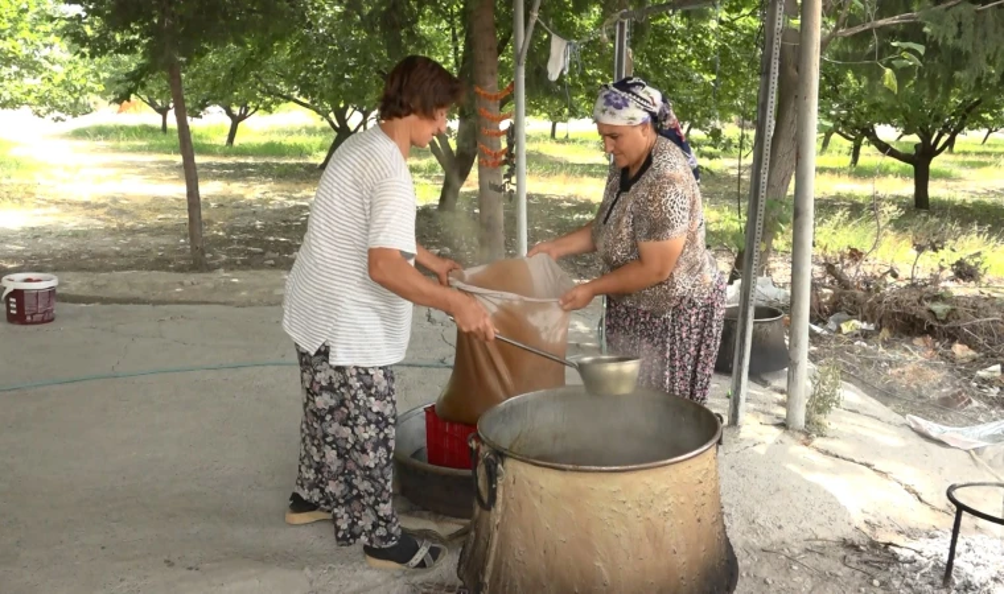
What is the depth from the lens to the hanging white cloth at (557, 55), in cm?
524.2
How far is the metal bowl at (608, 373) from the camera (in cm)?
247.7
